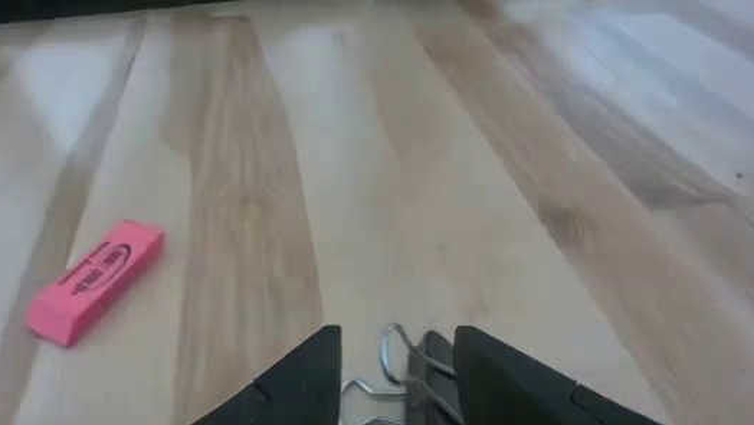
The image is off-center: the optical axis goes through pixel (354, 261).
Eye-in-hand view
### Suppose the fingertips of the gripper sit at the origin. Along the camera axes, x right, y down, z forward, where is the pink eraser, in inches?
(-4.0, -0.2, 1.6)

